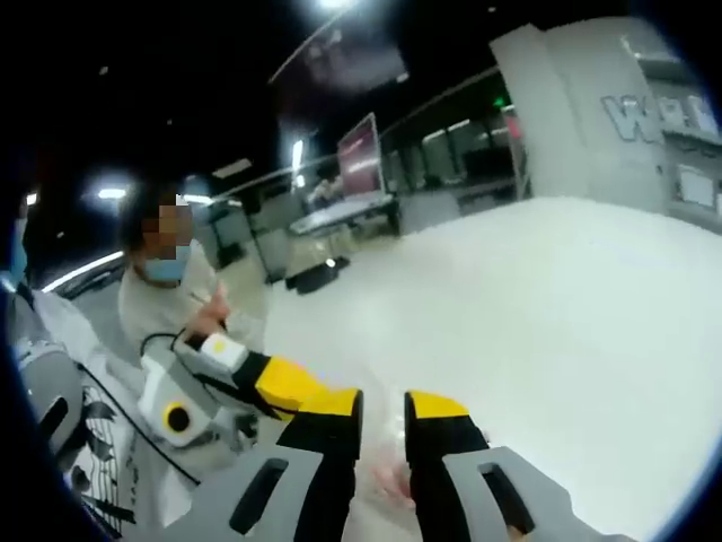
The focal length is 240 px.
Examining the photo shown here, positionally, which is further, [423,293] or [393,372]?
[423,293]

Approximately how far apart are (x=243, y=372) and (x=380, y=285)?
0.357 metres

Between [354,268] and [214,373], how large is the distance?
49.1 centimetres

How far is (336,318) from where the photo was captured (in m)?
0.387

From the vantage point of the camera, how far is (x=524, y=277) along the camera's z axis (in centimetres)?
34.6

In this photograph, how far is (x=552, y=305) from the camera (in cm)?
25.6

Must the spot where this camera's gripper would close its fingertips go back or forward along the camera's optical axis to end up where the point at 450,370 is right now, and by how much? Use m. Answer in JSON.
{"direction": "forward", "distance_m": 0.096}

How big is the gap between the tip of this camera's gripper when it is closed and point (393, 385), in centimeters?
11.2

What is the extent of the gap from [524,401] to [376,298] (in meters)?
0.301

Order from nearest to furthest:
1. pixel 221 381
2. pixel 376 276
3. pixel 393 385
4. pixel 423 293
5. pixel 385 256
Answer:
pixel 221 381, pixel 393 385, pixel 423 293, pixel 376 276, pixel 385 256

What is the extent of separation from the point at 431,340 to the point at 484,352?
0.069 m

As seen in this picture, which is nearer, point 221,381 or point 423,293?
point 221,381

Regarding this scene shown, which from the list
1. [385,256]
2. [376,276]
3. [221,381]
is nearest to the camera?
[221,381]

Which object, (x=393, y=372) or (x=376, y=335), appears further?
(x=376, y=335)

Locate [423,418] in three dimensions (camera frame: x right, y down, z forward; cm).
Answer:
(1.8, 5.3, 7.8)

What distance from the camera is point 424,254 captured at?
58.0 centimetres

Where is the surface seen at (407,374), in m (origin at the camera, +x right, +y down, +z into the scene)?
(0.034, 0.102, 0.236)

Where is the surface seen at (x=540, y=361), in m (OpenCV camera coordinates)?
(0.167, 0.085, 0.187)

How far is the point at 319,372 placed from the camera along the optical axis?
26.8cm

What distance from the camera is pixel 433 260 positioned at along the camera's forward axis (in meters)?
0.526

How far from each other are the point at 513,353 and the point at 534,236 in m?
0.428

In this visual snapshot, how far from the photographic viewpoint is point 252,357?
148 millimetres

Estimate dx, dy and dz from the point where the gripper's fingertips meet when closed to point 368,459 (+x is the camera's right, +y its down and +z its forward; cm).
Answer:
(-1.7, 8.4, 1.7)

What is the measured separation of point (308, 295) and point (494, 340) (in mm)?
396

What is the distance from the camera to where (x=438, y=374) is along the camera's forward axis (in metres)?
0.224

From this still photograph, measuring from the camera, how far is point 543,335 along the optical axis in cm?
21.7

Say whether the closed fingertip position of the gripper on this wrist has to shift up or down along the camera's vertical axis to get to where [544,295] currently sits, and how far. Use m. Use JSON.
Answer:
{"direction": "up", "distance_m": 0.031}
